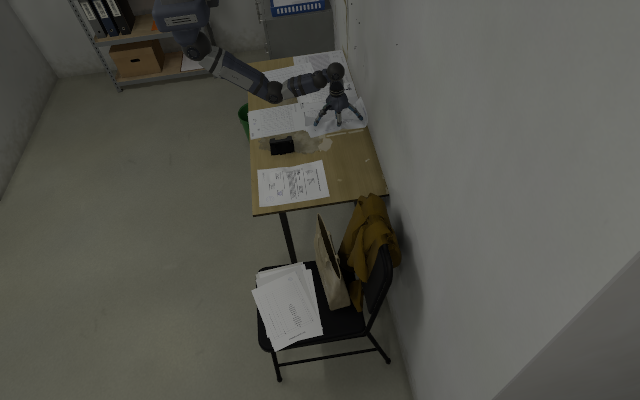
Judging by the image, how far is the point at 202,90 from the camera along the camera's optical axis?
3.555m

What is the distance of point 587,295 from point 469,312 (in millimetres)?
468

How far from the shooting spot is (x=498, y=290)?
2.601 feet

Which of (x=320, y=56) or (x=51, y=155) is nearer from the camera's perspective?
(x=320, y=56)

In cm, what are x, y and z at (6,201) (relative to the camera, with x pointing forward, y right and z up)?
(288.7, -221.9, -1.1)

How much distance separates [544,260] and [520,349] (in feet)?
0.719

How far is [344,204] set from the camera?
263.7 cm

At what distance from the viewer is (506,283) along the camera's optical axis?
2.473ft

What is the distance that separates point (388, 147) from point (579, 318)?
108.4 cm

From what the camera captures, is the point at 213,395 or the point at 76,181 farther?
the point at 76,181

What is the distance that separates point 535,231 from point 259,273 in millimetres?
1389

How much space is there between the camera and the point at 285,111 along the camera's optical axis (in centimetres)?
209.4

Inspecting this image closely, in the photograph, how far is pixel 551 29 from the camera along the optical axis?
51.8cm

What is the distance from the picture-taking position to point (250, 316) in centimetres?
220.2

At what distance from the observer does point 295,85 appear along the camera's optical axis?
160.9cm

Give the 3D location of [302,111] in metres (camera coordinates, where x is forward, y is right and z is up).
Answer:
(2.081, -0.089, 0.451)

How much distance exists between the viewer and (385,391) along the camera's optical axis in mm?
1915

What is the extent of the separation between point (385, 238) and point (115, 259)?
1.856 metres

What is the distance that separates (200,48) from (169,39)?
8.517 ft

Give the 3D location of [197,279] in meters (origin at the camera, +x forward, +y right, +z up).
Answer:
(2.371, -0.712, -0.462)

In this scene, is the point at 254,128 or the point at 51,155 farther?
the point at 51,155

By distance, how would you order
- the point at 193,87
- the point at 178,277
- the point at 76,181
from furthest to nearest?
1. the point at 193,87
2. the point at 76,181
3. the point at 178,277

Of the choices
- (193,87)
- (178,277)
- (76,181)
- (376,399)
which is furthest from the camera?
(193,87)
